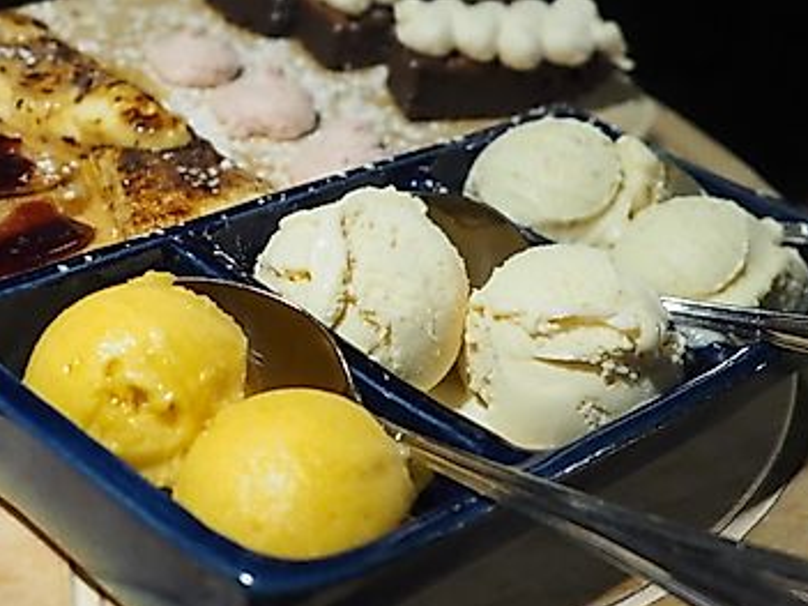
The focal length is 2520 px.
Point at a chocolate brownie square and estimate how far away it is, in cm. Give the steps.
Pixel: (482, 84)
Edge pixels: (385, 84), (611, 72)
Size in pixels = sqrt((611 - 385)^2 + (84 - 72)^2) = 226 px
Actual size: about 6.8 cm
Depth = focal length * actual size / size in pixels = 2520 * 6.8 / 226 = 75.8 cm
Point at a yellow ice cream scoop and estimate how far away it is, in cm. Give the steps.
Pixel: (295, 475)
Edge pixels: (180, 468), (413, 482)
Size in pixels = sqrt((413 - 180)^2 + (482 - 468)^2) = 233 px
Actual size: about 5.1 cm
Depth = focal length * actual size / size in pixels = 2520 * 5.1 / 233 = 55.2 cm
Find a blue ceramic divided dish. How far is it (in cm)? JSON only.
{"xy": [169, 540], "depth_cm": 52.6}
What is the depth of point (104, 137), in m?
0.698
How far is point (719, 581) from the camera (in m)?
0.517
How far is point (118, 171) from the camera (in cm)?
67.5
